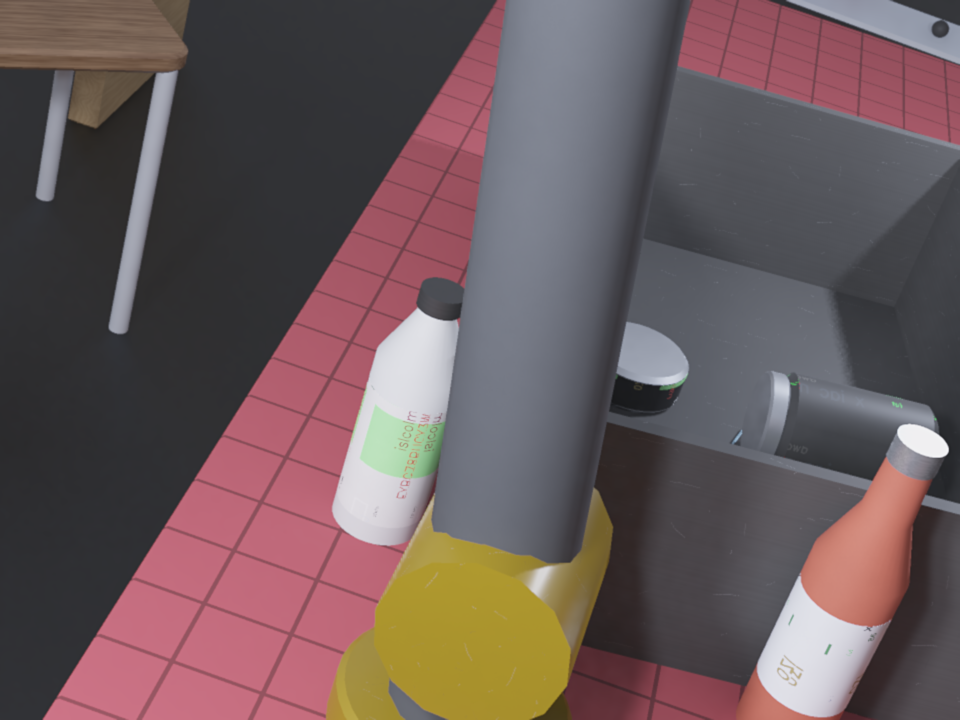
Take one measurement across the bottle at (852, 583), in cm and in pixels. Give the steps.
Physical size ~ 5.9 cm
Opposite edges: (806, 561), (897, 606)
Size in the image = sqrt((897 - 806)**2 + (606 - 561)**2) = 102 px
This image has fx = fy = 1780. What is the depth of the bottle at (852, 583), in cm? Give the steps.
Depth = focal length * physical size / size in the image = 1780 * 5.9 / 102 = 103.0 cm
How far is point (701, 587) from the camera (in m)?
1.115
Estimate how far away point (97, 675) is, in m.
1.010
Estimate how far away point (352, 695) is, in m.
1.001
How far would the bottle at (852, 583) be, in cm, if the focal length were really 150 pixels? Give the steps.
Depth = focal length * physical size / size in the image = 150 * 5.9 / 102 = 8.7 cm
